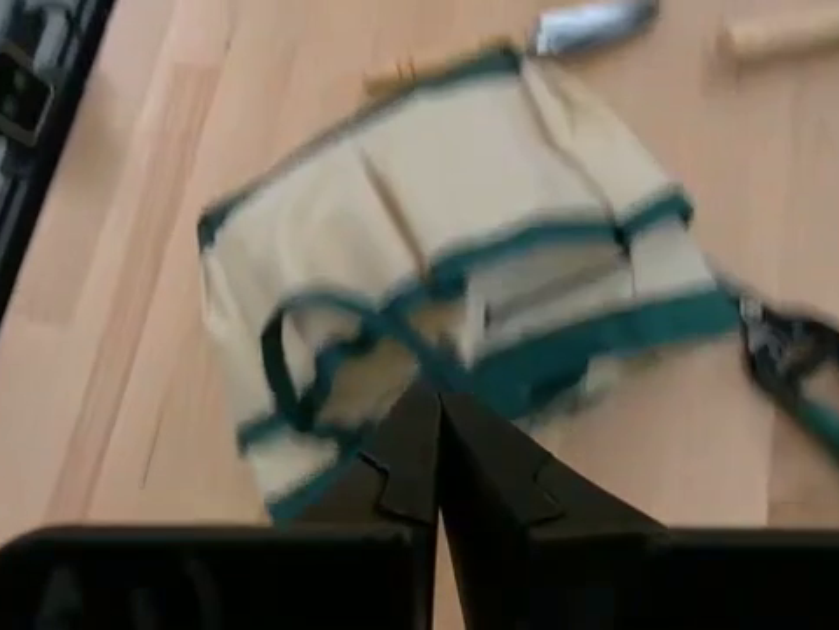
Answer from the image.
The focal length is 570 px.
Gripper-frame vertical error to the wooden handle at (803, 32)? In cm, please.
You'd move 9.2 centimeters up.
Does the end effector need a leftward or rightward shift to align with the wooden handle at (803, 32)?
From what I can see, right.
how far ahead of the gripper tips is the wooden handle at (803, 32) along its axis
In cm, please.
24.2 centimeters in the pointing direction.
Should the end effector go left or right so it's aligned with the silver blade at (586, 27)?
My answer: right.
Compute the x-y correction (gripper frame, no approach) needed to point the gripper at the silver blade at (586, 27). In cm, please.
It's 9.9 centimeters right and 9.6 centimeters up.
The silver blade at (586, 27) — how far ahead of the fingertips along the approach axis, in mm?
257 millimeters forward.
